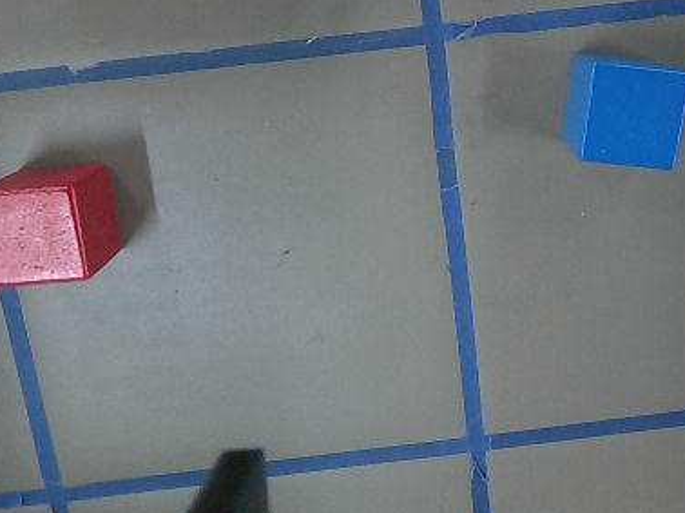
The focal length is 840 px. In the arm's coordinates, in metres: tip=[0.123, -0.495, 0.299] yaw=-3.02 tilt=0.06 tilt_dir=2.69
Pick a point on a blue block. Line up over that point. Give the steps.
Blue block: at (626, 104)
Where the gripper would land: (452, 187)
Offset right in the picture ≈ 0.083 m
Offset up in the picture ≈ 0.047 m
Picture right, in the arm's axes = (cos(yaw), sin(yaw)) = (cos(-3.02), sin(-3.02)) = (-0.993, -0.121)
Picture up, in the arm's axes = (-sin(yaw), cos(yaw)) = (0.121, -0.993)
Move = offset right × picture right + offset up × picture up = 0.083 × (-0.993, -0.121) + 0.047 × (0.121, -0.993) = (-0.077, -0.057) m
New position = tip + move = (0.123, -0.495) + (-0.077, -0.057) = (0.046, -0.552) m
Distance to move = √((-0.077)² + (-0.057)²) = 0.096 m
Lined up before moving (within 0.02 m)? 0.096 ≥ 0.02, so no
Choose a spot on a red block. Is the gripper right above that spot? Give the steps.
Red block: at (46, 222)
Where the gripper would land: (452, 187)
Offset right in the picture ≈ -0.197 m
Offset up in the picture ≈ -0.002 m
Picture right, in the arm's axes = (cos(yaw), sin(yaw)) = (cos(-3.02), sin(-3.02)) = (-0.993, -0.121)
Picture up, in the arm's axes = (-sin(yaw), cos(yaw)) = (0.121, -0.993)
Move = offset right × picture right + offset up × picture up = -0.197 × (-0.993, -0.121) + (-0.002) × (0.121, -0.993) = (0.195, 0.026) m
New position = tip + move = (0.123, -0.495) + (0.195, 0.026) = (0.318, -0.469) m
Distance to move = √(0.195² + 0.026²) = 0.197 m
Lined up (within 0.02 m)? 0.197 ≥ 0.02, so no
